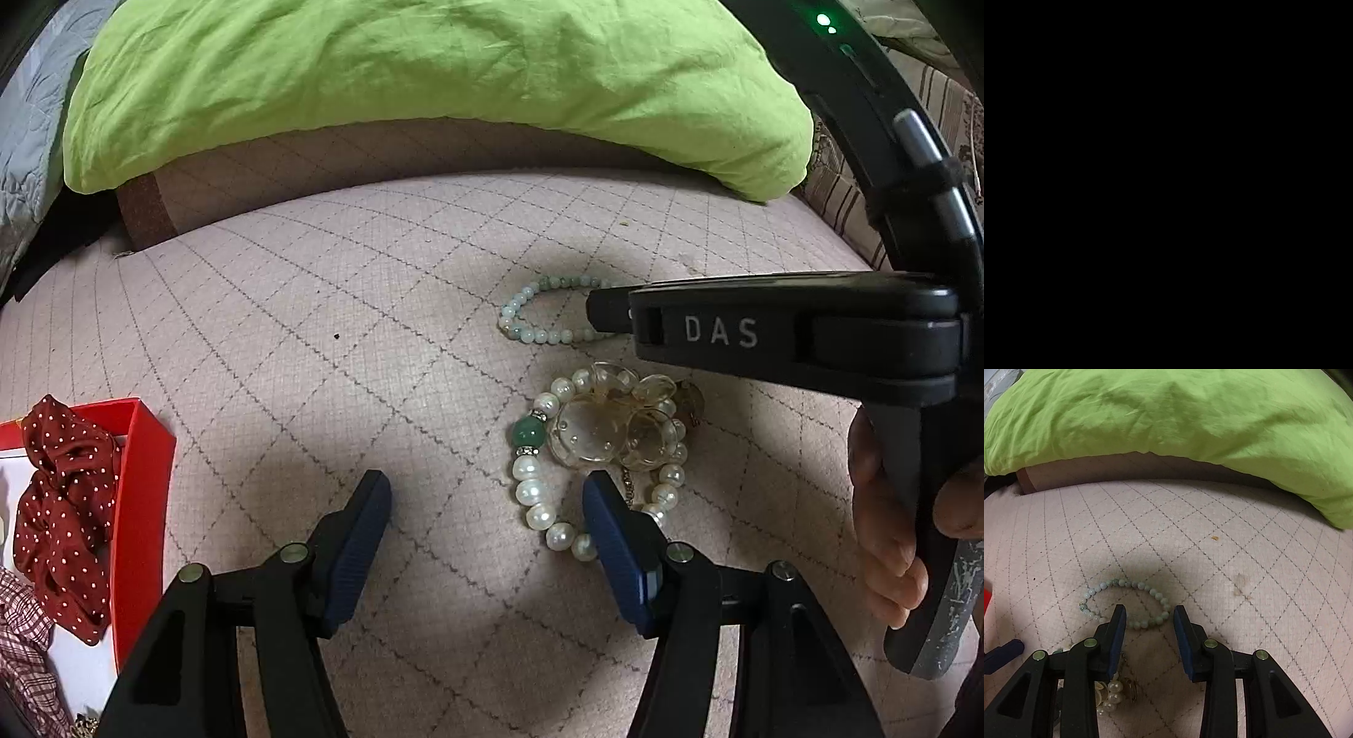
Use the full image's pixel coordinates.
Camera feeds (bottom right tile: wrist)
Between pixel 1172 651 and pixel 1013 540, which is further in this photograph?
pixel 1013 540

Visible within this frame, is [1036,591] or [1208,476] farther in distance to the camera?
[1208,476]

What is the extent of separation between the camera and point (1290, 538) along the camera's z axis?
16.2cm

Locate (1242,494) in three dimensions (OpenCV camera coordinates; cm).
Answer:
(10.1, -8.0, 21.1)

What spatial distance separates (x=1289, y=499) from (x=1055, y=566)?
318mm

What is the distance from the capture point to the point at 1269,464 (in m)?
0.13

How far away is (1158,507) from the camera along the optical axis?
7.81 inches

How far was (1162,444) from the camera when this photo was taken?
0.503ft

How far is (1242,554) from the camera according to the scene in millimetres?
153

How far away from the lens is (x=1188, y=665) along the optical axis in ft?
0.23

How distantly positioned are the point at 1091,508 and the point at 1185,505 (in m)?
0.12

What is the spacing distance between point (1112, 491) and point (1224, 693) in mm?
255

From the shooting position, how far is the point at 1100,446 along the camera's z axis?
165mm

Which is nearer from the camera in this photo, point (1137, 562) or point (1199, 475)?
point (1137, 562)

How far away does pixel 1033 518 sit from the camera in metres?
0.22

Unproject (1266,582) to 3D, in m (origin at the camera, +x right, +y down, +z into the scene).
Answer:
(0.085, 0.023, 0.134)

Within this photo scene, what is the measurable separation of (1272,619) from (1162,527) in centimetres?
13.5
